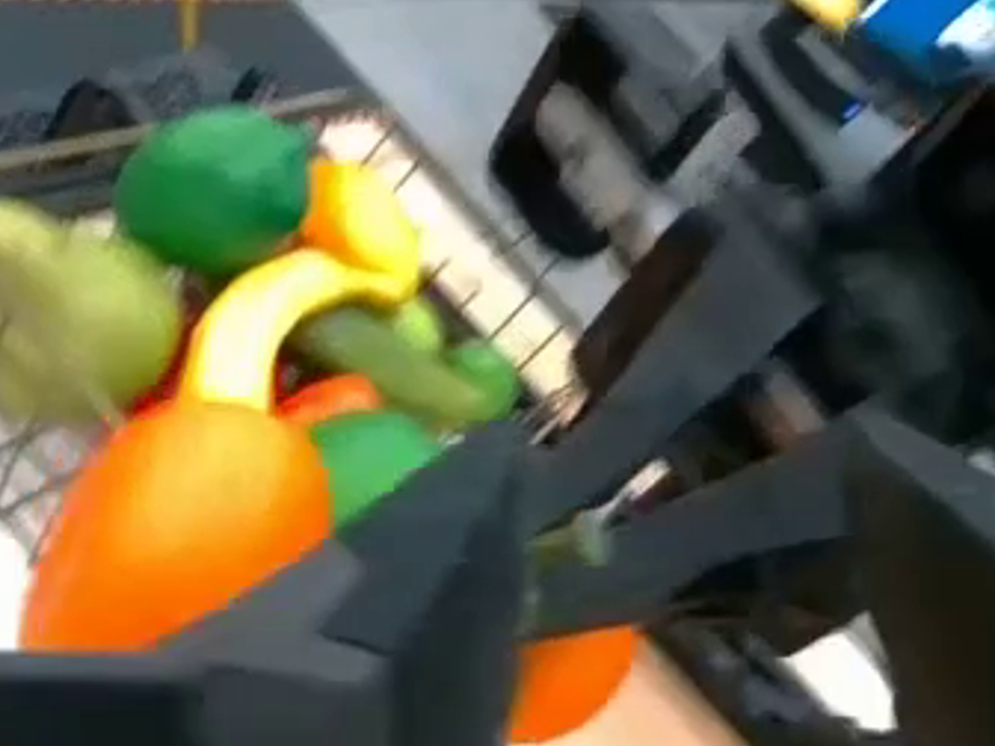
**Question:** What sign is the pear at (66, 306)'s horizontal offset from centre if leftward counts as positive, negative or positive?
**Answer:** Positive

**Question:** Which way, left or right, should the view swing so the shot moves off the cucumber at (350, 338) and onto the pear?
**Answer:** Left

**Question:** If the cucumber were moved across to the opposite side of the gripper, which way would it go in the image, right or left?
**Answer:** Right

